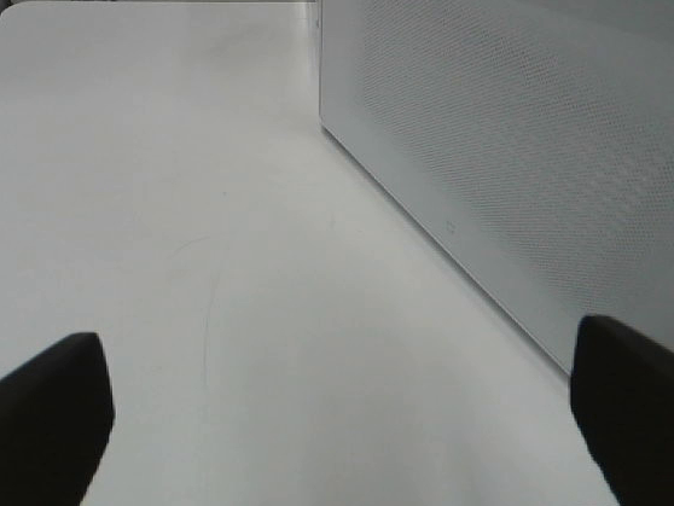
At what distance from the camera does the surface at (75, 151) appear? (Unit: inches) Answer: 20.4
Estimate depth: the surface at (93, 27). (Unit: inches) Answer: 25.2
Could you tell me how far apart the surface at (600, 492) and the surface at (93, 27) really are? (Unit: inches) Answer: 24.8
From the camera, how far is the surface at (207, 277)? (Unit: inches) Answer: 17.2
Compute the norm of the vector from the surface at (191, 401) to the surface at (535, 337). (Unit: inches) Answer: 9.0
